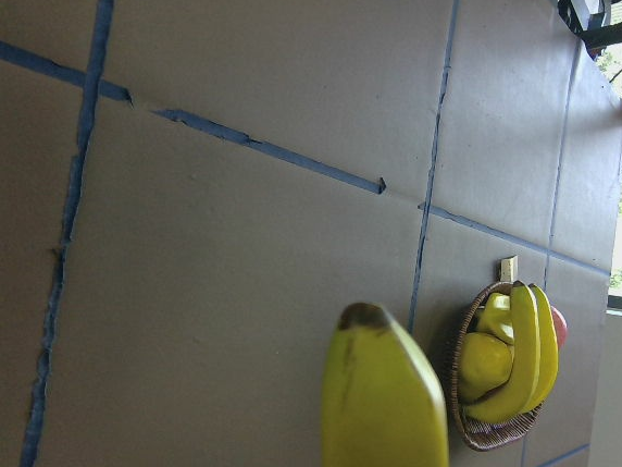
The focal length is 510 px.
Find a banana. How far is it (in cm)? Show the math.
Pixel: (385, 461)
Endpoints: (322, 407), (444, 407)
Size in pixels = 444 - 322 = 122 px
Actual size: about 3.4 cm
Depth = focal length * actual size / size in pixels = 510 * 3.4 / 122 = 14.2 cm
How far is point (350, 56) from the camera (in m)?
0.500
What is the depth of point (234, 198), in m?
0.412
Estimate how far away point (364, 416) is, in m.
0.136
